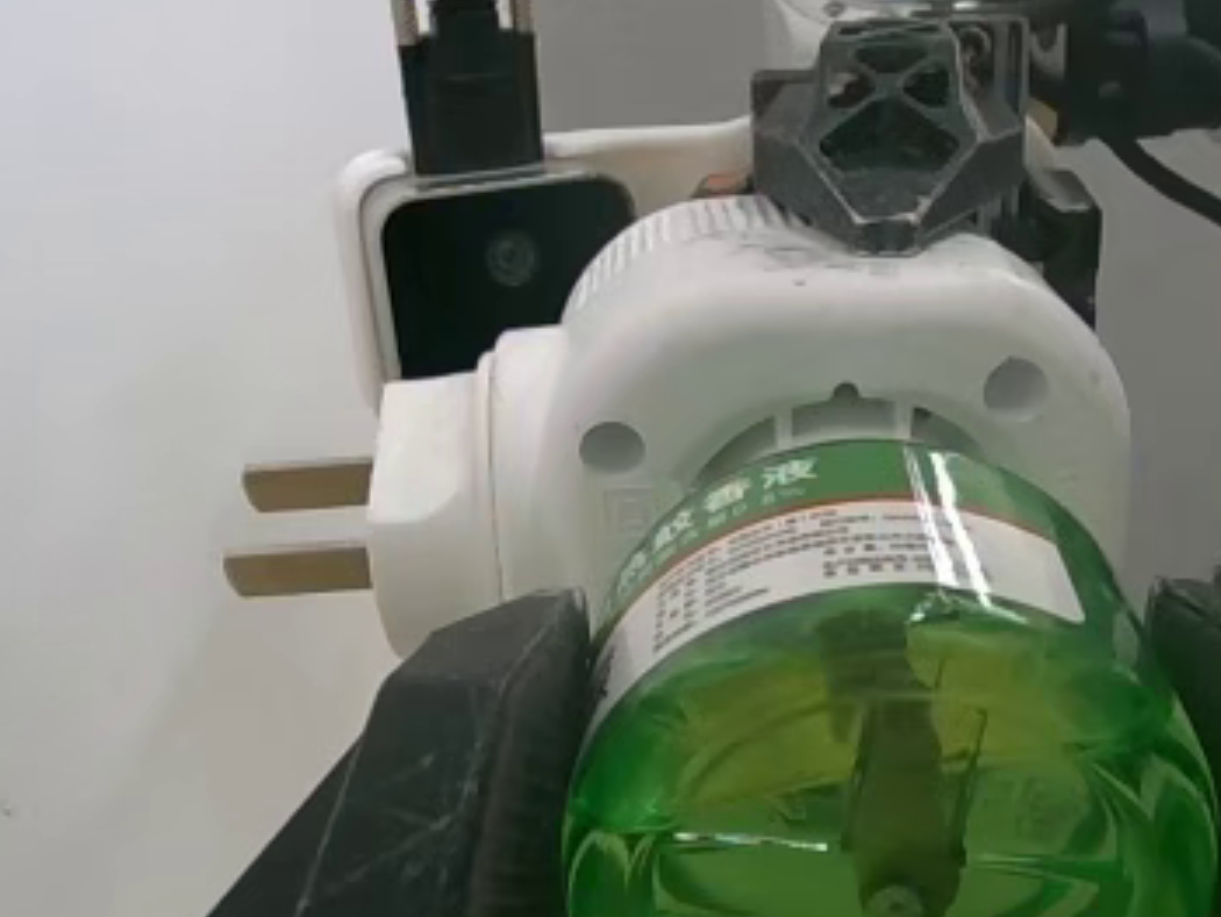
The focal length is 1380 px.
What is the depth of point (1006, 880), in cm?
8.6
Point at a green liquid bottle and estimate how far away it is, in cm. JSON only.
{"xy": [891, 824], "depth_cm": 8.4}
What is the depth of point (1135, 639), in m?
0.088
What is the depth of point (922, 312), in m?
0.115
